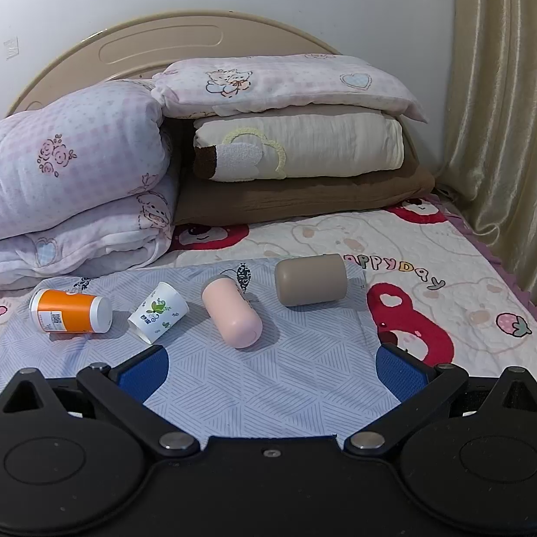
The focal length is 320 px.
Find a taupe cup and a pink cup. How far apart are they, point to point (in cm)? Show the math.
Taupe cup: at (309, 279), depth ≈ 48.0 cm
Pink cup: at (231, 314), depth ≈ 43.7 cm
Gap across the image ≈ 12.1 cm
Depth gap = 48.0 - 43.7 = 4.3 cm
Straight-line distance = sqrt(gap across the image^2 + depth gap^2) = sqrt(12.1^2 + 4.3^2) = 12.8 cm
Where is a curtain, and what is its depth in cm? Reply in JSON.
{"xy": [530, 145], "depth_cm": 68.1}
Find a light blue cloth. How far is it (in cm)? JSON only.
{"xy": [271, 376], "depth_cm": 41.8}
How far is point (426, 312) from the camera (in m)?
0.527
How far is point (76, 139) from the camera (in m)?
0.448
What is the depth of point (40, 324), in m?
0.425
